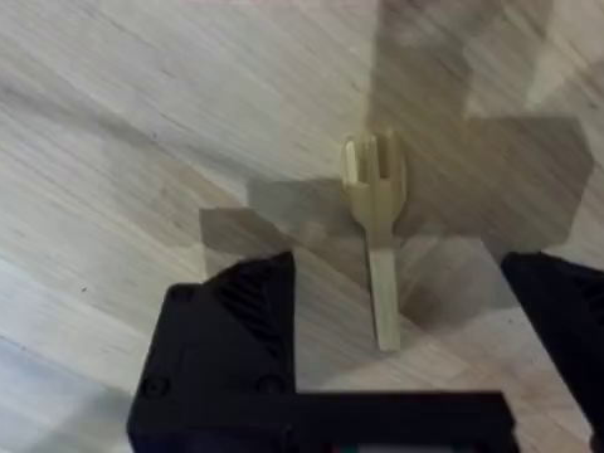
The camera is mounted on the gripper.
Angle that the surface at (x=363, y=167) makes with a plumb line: 85°
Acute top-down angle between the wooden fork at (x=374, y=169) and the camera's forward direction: 4°
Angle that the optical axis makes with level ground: 59°
